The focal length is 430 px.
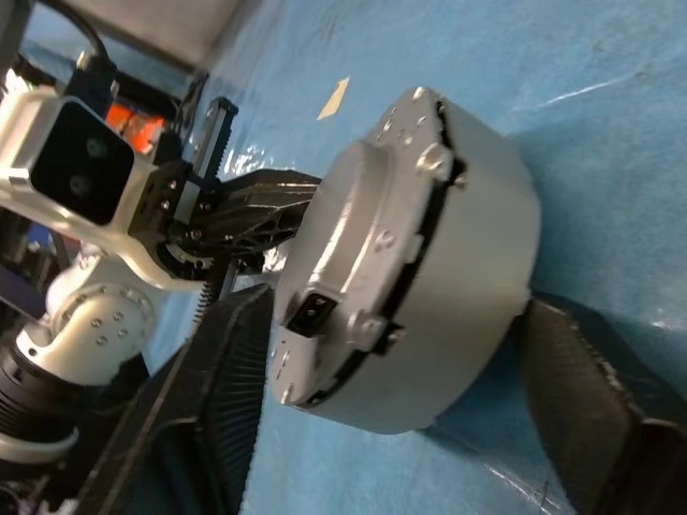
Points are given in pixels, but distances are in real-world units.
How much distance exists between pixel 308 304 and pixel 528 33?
0.382 ft

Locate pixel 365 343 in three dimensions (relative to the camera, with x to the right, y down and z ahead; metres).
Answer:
(0.005, 0.016, 0.082)

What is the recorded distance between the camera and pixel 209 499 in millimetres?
63

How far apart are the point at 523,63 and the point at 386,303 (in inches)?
4.02

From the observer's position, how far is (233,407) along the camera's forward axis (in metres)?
0.070

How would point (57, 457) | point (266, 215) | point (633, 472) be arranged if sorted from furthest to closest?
point (57, 457), point (266, 215), point (633, 472)

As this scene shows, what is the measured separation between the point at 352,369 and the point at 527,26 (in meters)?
0.126

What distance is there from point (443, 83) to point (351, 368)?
12.9 centimetres

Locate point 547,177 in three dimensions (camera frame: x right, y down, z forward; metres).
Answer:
(0.059, -0.023, 0.116)

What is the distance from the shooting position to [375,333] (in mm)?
81

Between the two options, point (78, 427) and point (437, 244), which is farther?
point (78, 427)

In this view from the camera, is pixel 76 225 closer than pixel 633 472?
No

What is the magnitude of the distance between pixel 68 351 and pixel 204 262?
0.384 feet

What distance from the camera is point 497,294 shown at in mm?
84

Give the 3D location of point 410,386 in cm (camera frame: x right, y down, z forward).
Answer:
(1.5, 2.7, 8.9)

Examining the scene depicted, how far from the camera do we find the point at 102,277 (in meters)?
0.241

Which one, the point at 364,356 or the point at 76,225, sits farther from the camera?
the point at 76,225

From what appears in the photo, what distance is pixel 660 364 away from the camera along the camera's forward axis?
0.083m

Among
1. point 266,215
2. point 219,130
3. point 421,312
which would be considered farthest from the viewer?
point 219,130

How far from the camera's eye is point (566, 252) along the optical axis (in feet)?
0.344

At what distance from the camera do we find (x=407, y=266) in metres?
0.080

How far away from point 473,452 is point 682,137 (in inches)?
3.48

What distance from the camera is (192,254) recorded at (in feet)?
0.617
